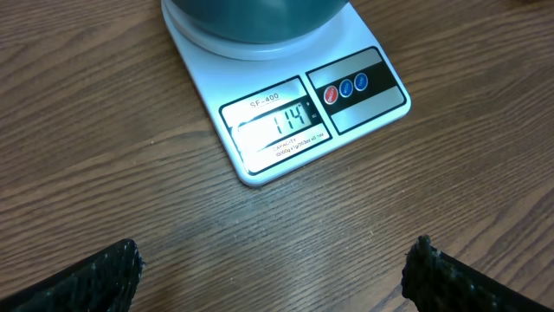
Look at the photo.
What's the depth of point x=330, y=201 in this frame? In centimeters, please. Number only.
21.0
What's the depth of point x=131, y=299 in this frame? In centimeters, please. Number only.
9.1
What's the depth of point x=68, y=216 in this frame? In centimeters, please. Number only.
19.0
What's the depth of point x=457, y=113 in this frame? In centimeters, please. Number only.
24.5
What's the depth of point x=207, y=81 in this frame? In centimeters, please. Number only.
20.9
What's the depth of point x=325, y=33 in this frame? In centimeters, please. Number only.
23.0
